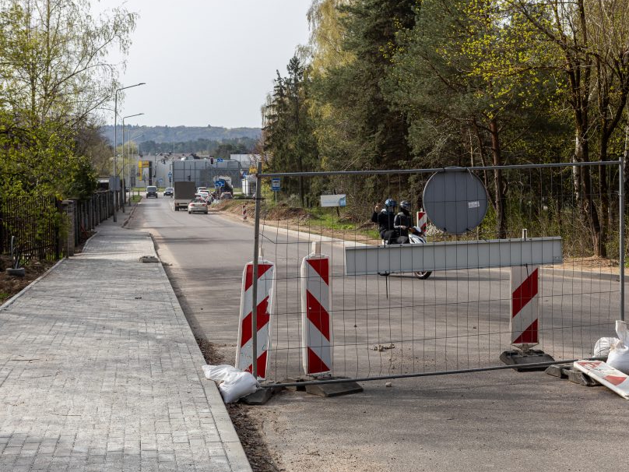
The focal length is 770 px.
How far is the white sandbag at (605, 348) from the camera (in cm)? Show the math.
Endpoints: (610, 337), (594, 358)
Physical span ≈ 26.4 cm
Apparent span = √((610 - 594)² + (358 - 337)²) = 26 px
Depth = focal length × physical span / apparent span = 770 × 26.4 / 26 = 781.8 cm
